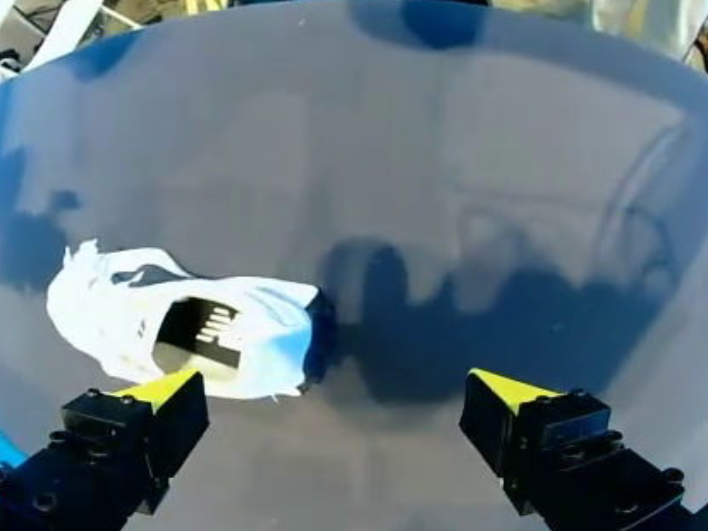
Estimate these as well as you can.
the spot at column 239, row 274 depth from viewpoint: 12.1 inches.
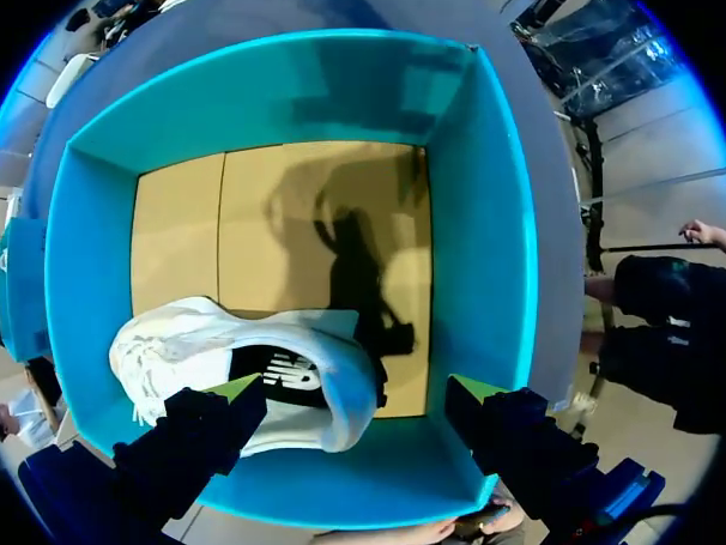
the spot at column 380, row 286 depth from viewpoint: 9.1 inches.
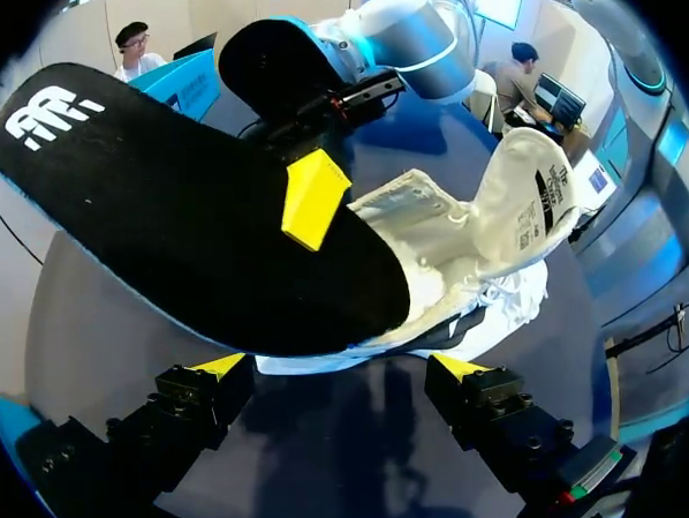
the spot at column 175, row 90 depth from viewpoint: 10.3 inches.
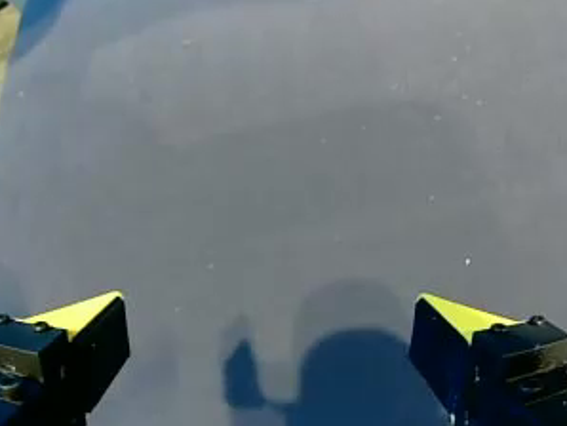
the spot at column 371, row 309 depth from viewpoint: 9.5 inches.
